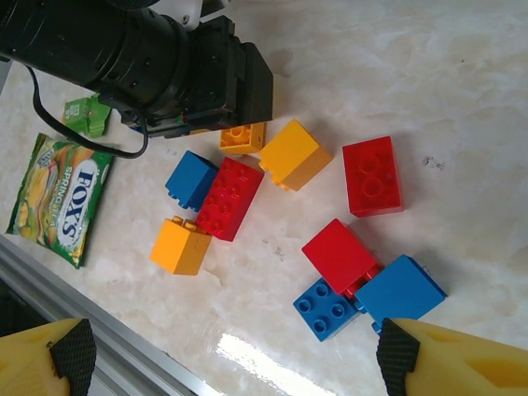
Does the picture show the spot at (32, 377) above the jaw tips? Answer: No.
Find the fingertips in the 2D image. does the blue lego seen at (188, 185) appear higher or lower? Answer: Higher.
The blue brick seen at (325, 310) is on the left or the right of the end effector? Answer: Right.
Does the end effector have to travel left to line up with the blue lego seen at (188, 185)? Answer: Yes.
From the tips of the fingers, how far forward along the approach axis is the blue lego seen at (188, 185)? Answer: ~21.5 centimeters.
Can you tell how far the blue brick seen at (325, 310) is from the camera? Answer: ~24.1 centimeters.
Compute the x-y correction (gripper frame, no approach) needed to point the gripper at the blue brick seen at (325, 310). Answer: 5.9 centimeters right, then 9.9 centimeters down.
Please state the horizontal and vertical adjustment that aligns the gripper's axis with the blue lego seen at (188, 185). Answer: 3.9 centimeters left, then 5.3 centimeters down.
